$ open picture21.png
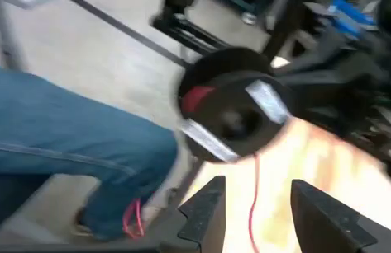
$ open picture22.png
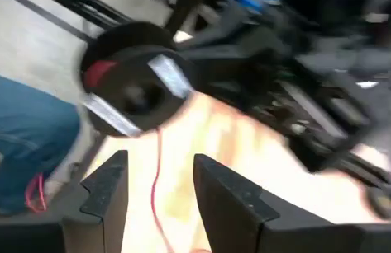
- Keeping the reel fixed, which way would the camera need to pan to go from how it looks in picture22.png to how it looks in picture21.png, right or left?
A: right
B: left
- B
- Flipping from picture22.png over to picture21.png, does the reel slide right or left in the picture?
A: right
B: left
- A
